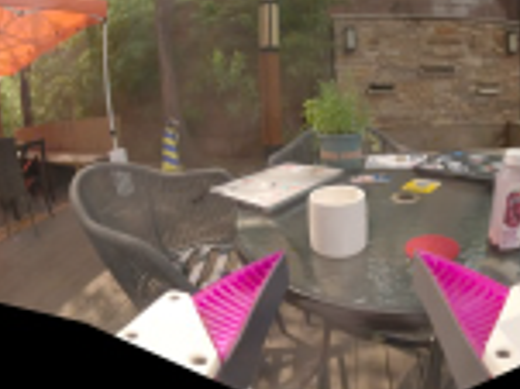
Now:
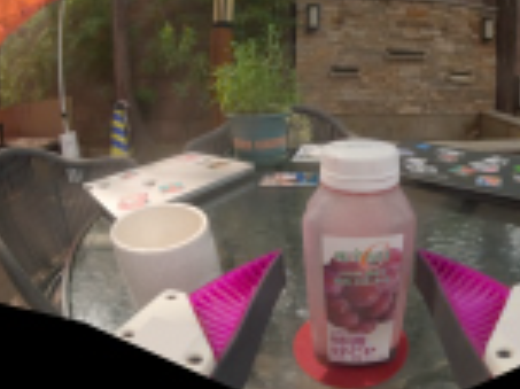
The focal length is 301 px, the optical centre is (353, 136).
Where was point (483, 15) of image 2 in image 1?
[507, 29]
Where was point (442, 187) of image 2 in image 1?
[474, 180]
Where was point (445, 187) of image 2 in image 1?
[477, 180]
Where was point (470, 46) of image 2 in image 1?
[496, 60]
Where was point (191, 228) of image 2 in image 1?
[350, 198]
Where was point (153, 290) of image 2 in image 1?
[339, 228]
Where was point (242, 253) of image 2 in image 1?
hidden
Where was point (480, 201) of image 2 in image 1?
hidden
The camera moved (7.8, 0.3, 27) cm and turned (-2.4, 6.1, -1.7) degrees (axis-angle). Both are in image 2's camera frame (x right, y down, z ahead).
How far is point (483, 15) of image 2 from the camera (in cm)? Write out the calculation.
Match in image 1: (507, 29)
Lens distortion: too large to triangulate
Estimated depth ≈ 318.1 cm
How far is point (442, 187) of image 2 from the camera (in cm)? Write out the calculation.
Match in image 1: (474, 180)
Lens distortion: too large to triangulate
Estimated depth ≈ 49.4 cm
